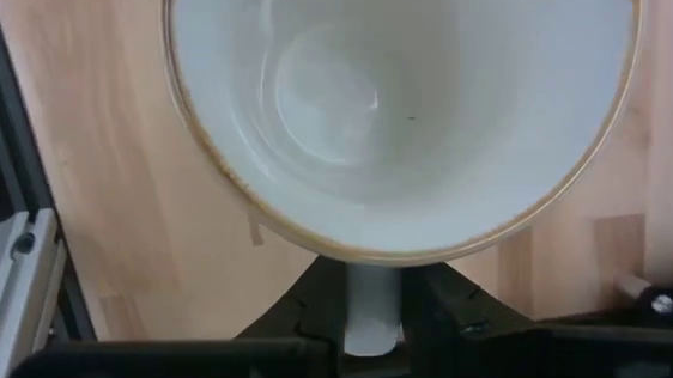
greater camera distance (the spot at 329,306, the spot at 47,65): The spot at 47,65.
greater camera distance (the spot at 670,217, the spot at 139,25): The spot at 670,217.
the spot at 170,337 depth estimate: 9 inches.
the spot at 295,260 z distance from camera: 8 inches.
